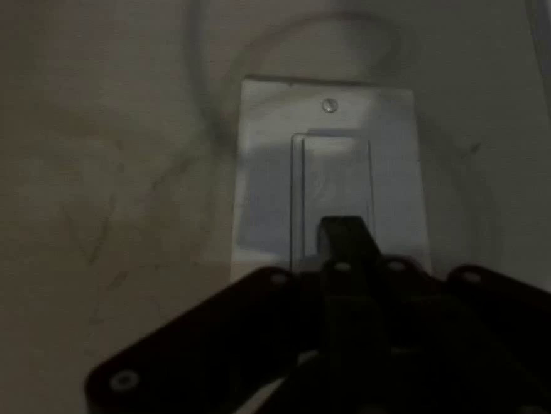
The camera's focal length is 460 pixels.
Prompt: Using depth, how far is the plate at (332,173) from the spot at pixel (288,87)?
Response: 4.7 cm

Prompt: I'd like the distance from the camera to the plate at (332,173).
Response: 20.3 cm

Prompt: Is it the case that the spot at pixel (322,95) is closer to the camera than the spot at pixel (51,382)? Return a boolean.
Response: false

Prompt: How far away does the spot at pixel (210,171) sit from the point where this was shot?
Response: 19.9 cm

